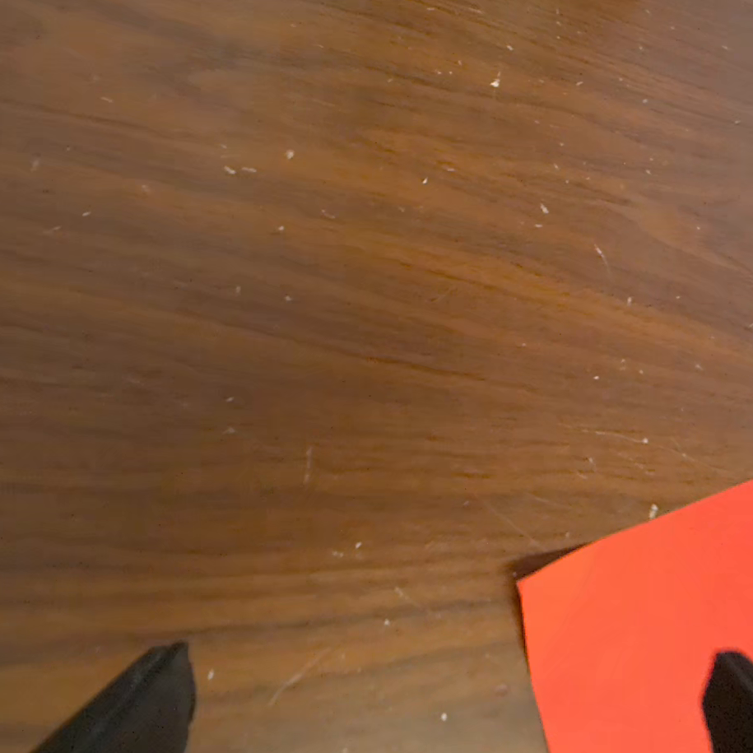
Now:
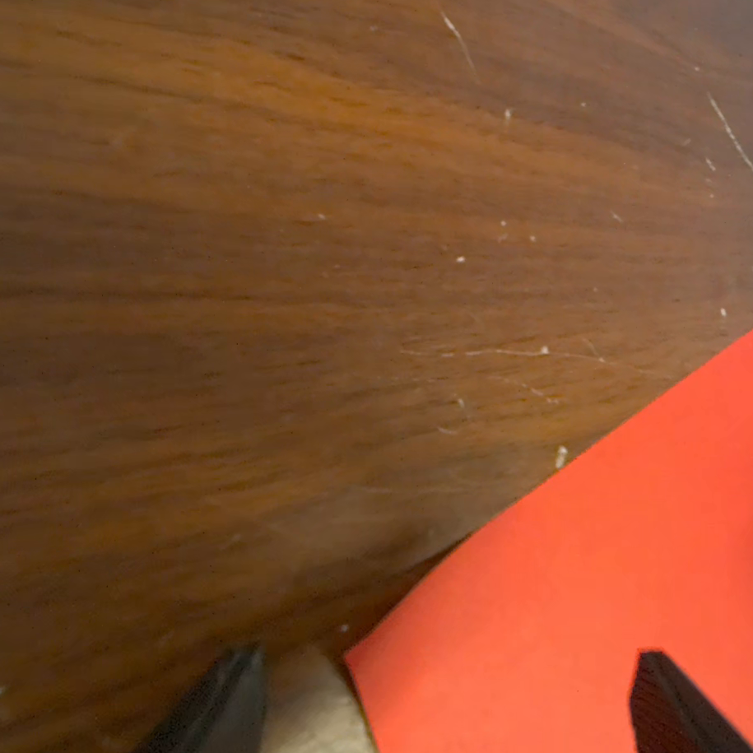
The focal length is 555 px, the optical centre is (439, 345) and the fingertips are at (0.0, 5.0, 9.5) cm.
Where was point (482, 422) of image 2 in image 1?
[603, 475]
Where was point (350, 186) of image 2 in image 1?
[540, 330]
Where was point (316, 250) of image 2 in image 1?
[519, 361]
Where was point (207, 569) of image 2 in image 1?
[451, 515]
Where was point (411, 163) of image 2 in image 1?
[572, 321]
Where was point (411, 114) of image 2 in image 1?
[574, 296]
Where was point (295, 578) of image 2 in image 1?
[491, 535]
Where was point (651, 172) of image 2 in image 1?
[724, 341]
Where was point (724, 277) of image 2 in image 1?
out of view
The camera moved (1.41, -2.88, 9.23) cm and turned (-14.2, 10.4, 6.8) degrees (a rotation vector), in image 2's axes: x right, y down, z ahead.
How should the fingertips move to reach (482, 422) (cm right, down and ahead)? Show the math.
In image 1: (603, 475)
Lens distortion: small, but non-square pixels can throw off triangulation
Depth ≈ 12.4 cm
Right of the camera = (x − centre x) × depth / focal length = (482 − 439) × 12.4 / 555 = 1.0 cm
Down from the camera = (y − centre y) × depth / focal length = (422 − 345) × 12.4 / 555 = 1.7 cm
Offset = (right, down, depth) − fingertips = (1.0, 1.7, 12.4) − (0.0, 5.0, 9.5) = (1.0, -3.3, 2.9) cm
Between the fingers? no
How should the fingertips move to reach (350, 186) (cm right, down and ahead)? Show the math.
In image 1: (540, 330)
Lens distortion: small
With the camera's turn undone = (540, 330) rotated by (14.2, -10.4, -6.8) degrees = (429, 184)
Shift in x = 429 − 350 = 79 px
Pixels from centre = 429 − 439 = -10 px
Depth = (focal length × move right − pixels from centre × move ahead) / shift = (555 × 1.41 − (-10) × 9.23) / 79 = (782.55 − (-92.3)) / 79 = 874.85 / 79 = 11.1 cm
Right of the camera ≈ -1.8 cm
Down from the camera ≈ -3.0 cm
Offset = (right, down, depth) − fingertips = (-1.8, -3.0, 11.1) − (0.0, 5.0, 9.5) = (-1.8, -8.0, 1.6) cm
Between the fingers? no
